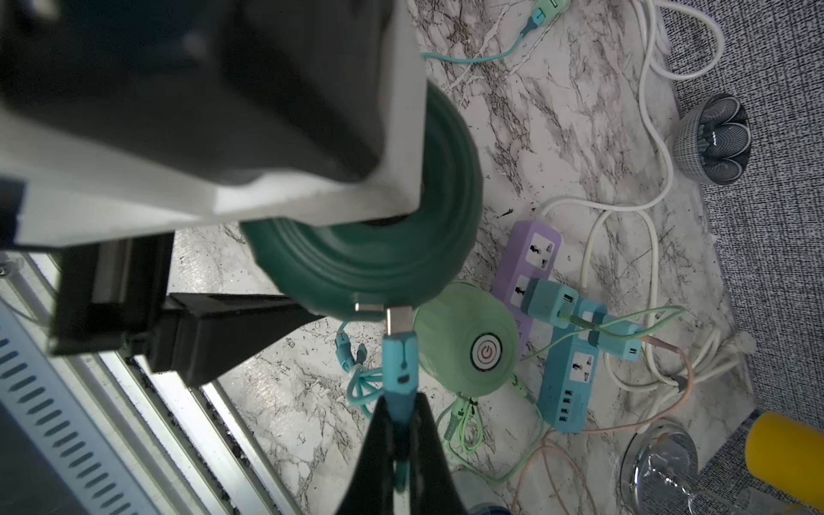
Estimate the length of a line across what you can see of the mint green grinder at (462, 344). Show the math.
Actual size: about 8.3 cm
Opposite edges: (427, 373), (507, 309)
Size in the image = sqrt((507 - 427)^2 + (373 - 309)^2) = 102 px
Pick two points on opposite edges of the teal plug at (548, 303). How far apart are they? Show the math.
Actual size: about 4.1 cm
Opposite edges: (542, 321), (556, 282)
Size in the image = sqrt((556 - 542)^2 + (321 - 282)^2) = 41 px
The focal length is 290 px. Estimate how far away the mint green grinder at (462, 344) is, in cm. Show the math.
Distance from the camera = focal length * actual size / size in the image = 290 * 8.3 / 102 = 23.6 cm
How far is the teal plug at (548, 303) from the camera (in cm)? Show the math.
Distance from the camera = focal length * actual size / size in the image = 290 * 4.1 / 41 = 29.0 cm
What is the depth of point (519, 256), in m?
0.34
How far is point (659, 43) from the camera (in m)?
0.43
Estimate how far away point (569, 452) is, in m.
0.41
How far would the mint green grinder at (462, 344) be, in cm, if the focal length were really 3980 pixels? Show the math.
Distance from the camera = focal length * actual size / size in the image = 3980 * 8.3 / 102 = 323.9 cm
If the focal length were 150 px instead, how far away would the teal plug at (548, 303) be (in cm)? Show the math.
Distance from the camera = focal length * actual size / size in the image = 150 * 4.1 / 41 = 15.0 cm
